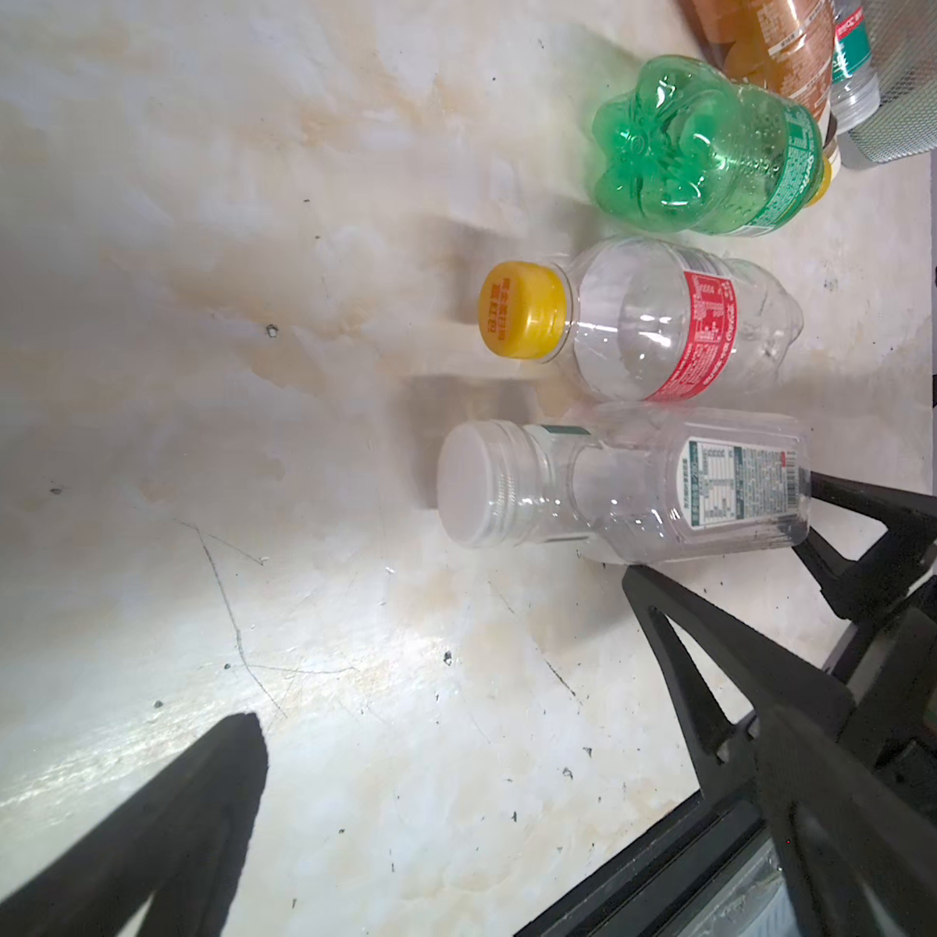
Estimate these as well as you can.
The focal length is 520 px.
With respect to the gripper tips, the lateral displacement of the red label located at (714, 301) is 79 mm right.
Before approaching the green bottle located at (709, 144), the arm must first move 84 mm right and 95 mm up.
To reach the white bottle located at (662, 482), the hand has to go right.
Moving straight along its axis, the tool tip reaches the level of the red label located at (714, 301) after 134 mm.
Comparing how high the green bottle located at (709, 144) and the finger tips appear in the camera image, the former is higher.
